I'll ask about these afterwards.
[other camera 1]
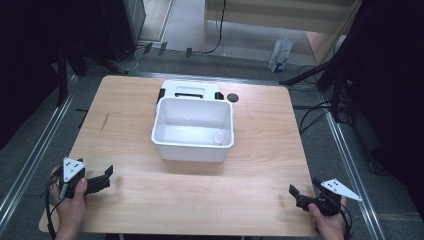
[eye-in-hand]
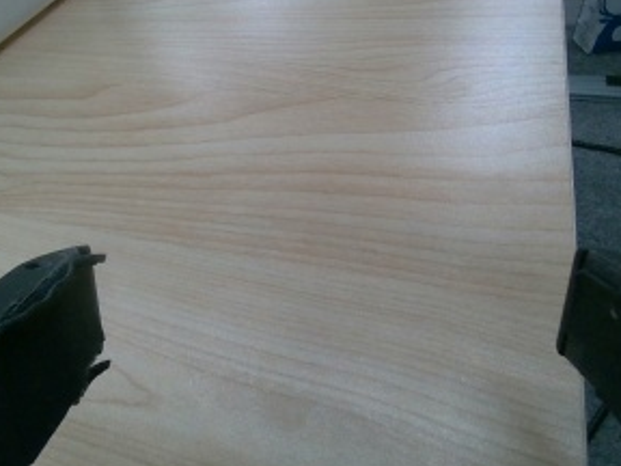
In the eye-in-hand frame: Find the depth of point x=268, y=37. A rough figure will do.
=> Roughly 9in.
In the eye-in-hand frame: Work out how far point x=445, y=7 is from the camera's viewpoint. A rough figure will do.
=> Roughly 9in.
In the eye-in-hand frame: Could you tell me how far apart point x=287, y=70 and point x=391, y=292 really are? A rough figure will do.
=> Roughly 5in.
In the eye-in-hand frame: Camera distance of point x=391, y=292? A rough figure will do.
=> Roughly 5in.
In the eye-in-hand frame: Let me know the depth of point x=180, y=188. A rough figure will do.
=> Roughly 7in.
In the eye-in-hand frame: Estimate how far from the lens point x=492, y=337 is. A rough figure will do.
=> Roughly 5in.
